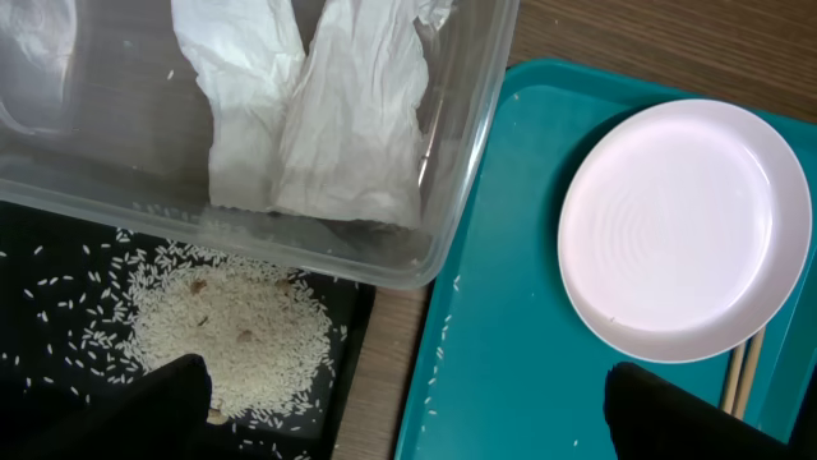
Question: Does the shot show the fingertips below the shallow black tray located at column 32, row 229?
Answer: Yes

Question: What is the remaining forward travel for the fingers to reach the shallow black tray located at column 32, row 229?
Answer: Around 7.0 inches

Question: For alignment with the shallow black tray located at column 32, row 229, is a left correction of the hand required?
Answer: Yes

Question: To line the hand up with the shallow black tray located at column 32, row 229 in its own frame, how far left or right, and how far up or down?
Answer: 10.0 inches left / 1.9 inches down

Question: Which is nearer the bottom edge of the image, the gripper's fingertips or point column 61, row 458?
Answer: Point column 61, row 458

